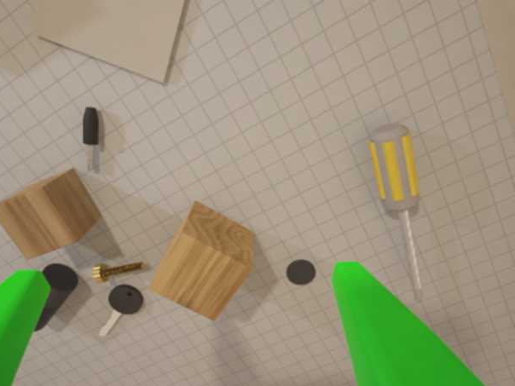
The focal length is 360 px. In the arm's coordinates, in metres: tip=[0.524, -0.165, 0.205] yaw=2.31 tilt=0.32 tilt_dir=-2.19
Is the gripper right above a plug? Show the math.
Plug: at (90, 134)
Where the gripper would land: (222, 167)
Error right in the image ≈ -0.080 m
Error up in the image ≈ 0.024 m
Image right, in the arm's axes = (cos(yaw), sin(yaw)) = (cos(2.31), sin(2.31)) = (-0.674, 0.739)
Image up, in the arm's axes = (-sin(yaw), cos(yaw)) = (-0.739, -0.674)
Move = error right * image right + error up * image up = -0.080 * (-0.674, 0.739) + 0.024 * (-0.739, -0.674) = (0.036, -0.075) m
New position = tip + move = (0.524, -0.165) + (0.036, -0.075) = (0.560, -0.240) m
Length of the move = sqrt(0.036^2 + (-0.075)^2) = 0.083 m
Lined up (within 0.02 m)? 0.083 >= 0.02, so no
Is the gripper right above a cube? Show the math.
Cube: at (205, 262)
Where the gripper would land: (222, 167)
Error right in the image ≈ -0.007 m
Error up in the image ≈ -0.044 m
Image right, in the arm's axes = (cos(yaw), sin(yaw)) = (cos(2.31), sin(2.31)) = (-0.674, 0.739)
Image up, in the arm's axes = (-sin(yaw), cos(yaw)) = (-0.739, -0.674)
Move = error right * image right + error up * image up = -0.007 * (-0.674, 0.739) + (-0.044) * (-0.739, -0.674) = (0.037, 0.024) m
New position = tip + move = (0.524, -0.165) + (0.037, 0.024) = (0.561, -0.141) m
Length of the move = sqrt(0.037^2 + 0.024^2) = 0.044 m
Lined up (within 0.02 m)? 0.044 >= 0.02, so no
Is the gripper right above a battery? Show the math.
Battery: at (59, 292)
Where the gripper would land: (222, 167)
Error right in the image ≈ -0.116 m
Error up in the image ≈ -0.085 m
Image right, in the arm's axes = (cos(yaw), sin(yaw)) = (cos(2.31), sin(2.31)) = (-0.674, 0.739)
Image up, in the arm's axes = (-sin(yaw), cos(yaw)) = (-0.739, -0.674)
Move = error right * image right + error up * image up = -0.116 * (-0.674, 0.739) + (-0.085) * (-0.739, -0.674) = (0.141, -0.028) m
New position = tip + move = (0.524, -0.165) + (0.141, -0.028) = (0.665, -0.193) m
Length of the move = sqrt(0.141^2 + (-0.028)^2) = 0.144 m
Lined up (within 0.02 m)? 0.144 >= 0.02, so no
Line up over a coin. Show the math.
Coin: at (300, 272)
Where the gripper would land: (222, 167)
Error right in the image ≈ 0.055 m
Error up in the image ≈ -0.080 m
Image right, in the arm's axes = (cos(yaw), sin(yaw)) = (cos(2.31), sin(2.31)) = (-0.674, 0.739)
Image up, in the arm's axes = (-sin(yaw), cos(yaw)) = (-0.739, -0.674)
Move = error right * image right + error up * image up = 0.055 * (-0.674, 0.739) + (-0.080) * (-0.739, -0.674) = (0.022, 0.095) m
New position = tip + move = (0.524, -0.165) + (0.022, 0.095) = (0.546, -0.070) m
Length of the move = sqrt(0.022^2 + 0.095^2) = 0.098 m
Lined up before moving (within 0.02 m)? 0.098 >= 0.02, so no
